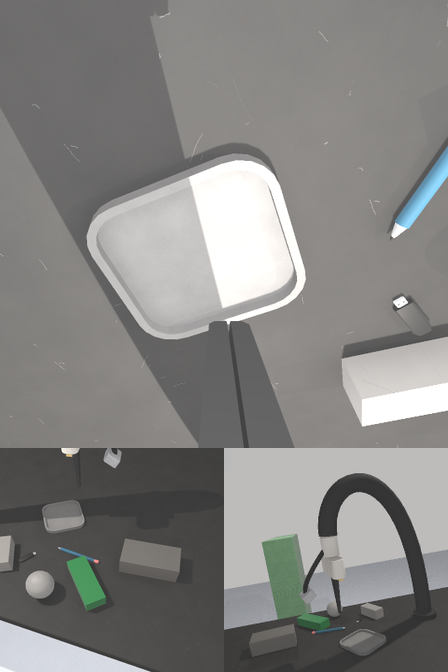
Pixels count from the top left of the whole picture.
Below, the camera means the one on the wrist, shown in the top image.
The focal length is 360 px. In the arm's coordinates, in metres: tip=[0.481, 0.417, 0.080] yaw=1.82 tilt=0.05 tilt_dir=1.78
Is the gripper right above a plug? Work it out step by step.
Plug: pixel (412, 316)
Going straight down, the gripper lands at: (197, 176)
Offset right in the image ≈ 0.166 m
Offset up in the image ≈ -0.121 m
Image right, in the arm's axes = (cos(yaw), sin(yaw)) = (cos(1.82), sin(1.82)) = (-0.247, 0.969)
Image up, in the arm's axes = (-sin(yaw), cos(yaw)) = (-0.969, -0.247)
Move = offset right × image right + offset up × image up = 0.166 × (-0.247, 0.969) + (-0.121) × (-0.969, -0.247) = (0.076, 0.191) m
Target = tip + move = (0.481, 0.417) + (0.076, 0.191) = (0.557, 0.608) m
Length of the move = √(0.076² + 0.191²) = 0.206 m
Lined up (within 0.02 m)? 0.206 ≥ 0.02, so no
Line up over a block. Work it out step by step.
Block: pixel (412, 381)
Going straight down, the gripper lands at: (197, 176)
Offset right in the image ≈ 0.167 m
Offset up in the image ≈ -0.164 m
Image right, in the arm's axes = (cos(yaw), sin(yaw)) = (cos(1.82), sin(1.82)) = (-0.247, 0.969)
Image up, in the arm's axes = (-sin(yaw), cos(yaw)) = (-0.969, -0.247)
Move = offset right × image right + offset up × image up = 0.167 × (-0.247, 0.969) + (-0.164) × (-0.969, -0.247) = (0.118, 0.202) m
Target = tip + move = (0.481, 0.417) + (0.118, 0.202) = (0.599, 0.619) m
Length of the move = √(0.118² + 0.202²) = 0.234 m
Lined up before moving (within 0.02 m)? 0.234 ≥ 0.02, so no
